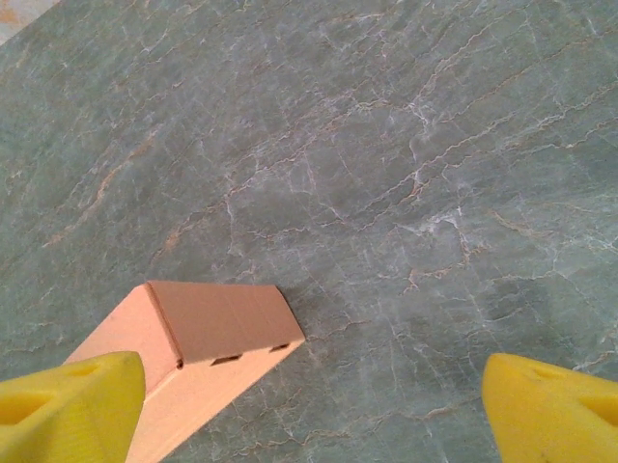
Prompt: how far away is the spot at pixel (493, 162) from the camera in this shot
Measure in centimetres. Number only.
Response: 20.1

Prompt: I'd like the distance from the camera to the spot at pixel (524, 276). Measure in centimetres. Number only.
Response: 18.5

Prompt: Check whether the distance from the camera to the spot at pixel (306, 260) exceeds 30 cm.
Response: No

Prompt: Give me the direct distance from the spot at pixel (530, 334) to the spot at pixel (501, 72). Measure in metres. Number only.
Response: 0.140

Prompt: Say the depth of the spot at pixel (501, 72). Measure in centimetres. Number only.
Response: 20.7

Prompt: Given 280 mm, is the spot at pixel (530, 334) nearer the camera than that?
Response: Yes

